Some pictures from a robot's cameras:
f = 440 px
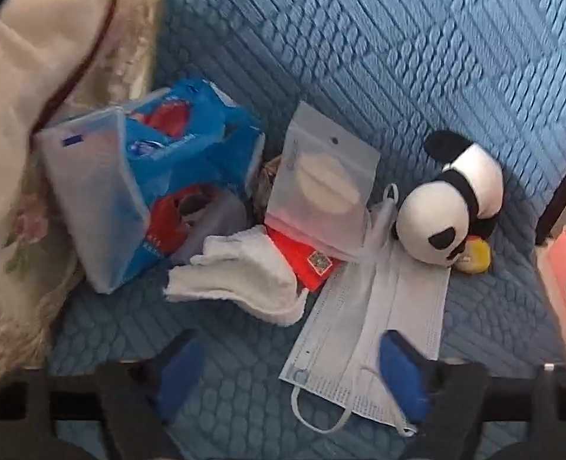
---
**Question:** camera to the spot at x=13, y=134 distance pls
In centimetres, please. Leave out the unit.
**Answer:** 19.7

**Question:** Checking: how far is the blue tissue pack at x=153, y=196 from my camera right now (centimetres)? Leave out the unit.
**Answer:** 25.5

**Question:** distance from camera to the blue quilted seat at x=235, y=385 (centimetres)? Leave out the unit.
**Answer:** 26.8

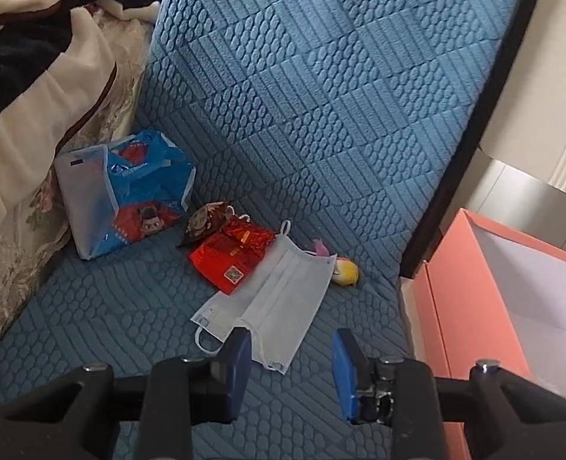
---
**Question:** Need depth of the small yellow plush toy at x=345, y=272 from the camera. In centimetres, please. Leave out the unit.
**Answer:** 52.2

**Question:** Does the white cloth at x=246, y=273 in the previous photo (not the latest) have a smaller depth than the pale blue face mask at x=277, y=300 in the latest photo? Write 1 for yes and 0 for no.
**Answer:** 1

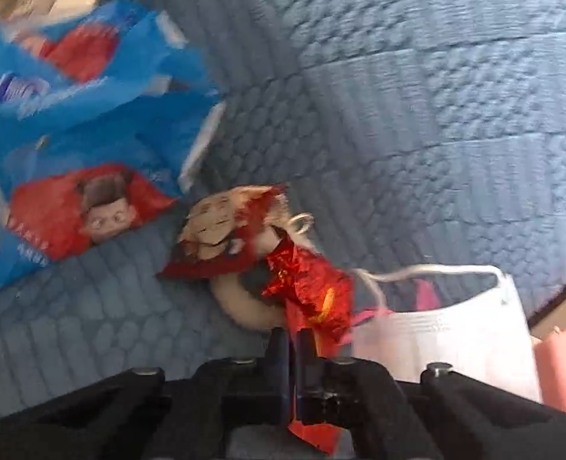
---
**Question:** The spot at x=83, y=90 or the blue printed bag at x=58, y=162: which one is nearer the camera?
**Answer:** spot at x=83, y=90

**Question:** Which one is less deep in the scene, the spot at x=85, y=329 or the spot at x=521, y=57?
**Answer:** spot at x=85, y=329

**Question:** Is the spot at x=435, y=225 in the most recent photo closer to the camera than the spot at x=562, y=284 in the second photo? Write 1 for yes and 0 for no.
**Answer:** 1

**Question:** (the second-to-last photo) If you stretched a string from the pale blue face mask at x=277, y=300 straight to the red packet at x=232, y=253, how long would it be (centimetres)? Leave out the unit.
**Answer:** 7.1

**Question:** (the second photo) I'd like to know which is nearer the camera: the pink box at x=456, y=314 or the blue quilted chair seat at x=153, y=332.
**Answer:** blue quilted chair seat

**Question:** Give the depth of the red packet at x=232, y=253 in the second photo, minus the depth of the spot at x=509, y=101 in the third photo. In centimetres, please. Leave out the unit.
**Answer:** 25.7

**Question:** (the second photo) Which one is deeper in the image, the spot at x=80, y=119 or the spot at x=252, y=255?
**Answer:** spot at x=252, y=255

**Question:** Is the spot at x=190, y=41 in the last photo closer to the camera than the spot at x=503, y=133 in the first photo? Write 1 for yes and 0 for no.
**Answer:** 1

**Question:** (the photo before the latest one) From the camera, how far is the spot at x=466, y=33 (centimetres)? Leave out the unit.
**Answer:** 43.3

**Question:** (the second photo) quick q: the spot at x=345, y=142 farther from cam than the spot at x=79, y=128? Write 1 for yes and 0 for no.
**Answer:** 1

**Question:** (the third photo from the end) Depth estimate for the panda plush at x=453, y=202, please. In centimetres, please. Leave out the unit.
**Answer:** 32.4

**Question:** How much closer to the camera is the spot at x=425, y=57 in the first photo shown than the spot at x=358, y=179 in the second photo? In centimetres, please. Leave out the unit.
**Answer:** 21.4

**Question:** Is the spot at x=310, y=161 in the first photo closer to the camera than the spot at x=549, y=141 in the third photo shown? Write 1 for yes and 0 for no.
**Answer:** 0

